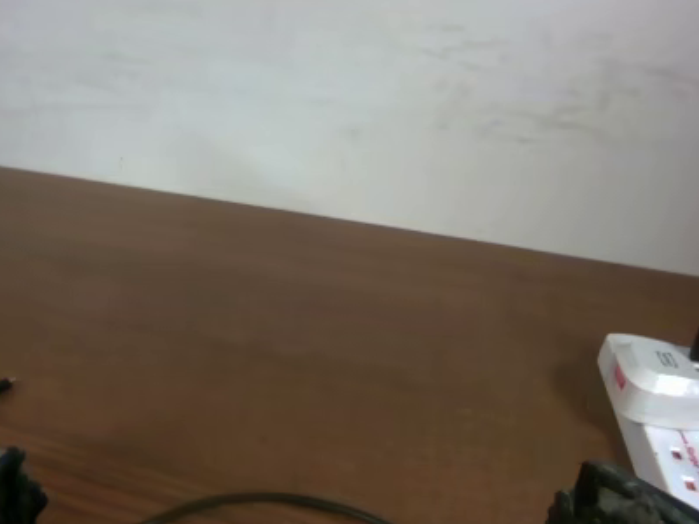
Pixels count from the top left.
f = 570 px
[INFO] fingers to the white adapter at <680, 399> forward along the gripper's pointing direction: 198mm
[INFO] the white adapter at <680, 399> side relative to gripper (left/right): Right
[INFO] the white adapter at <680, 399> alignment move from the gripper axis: Right: 218mm / down: 131mm
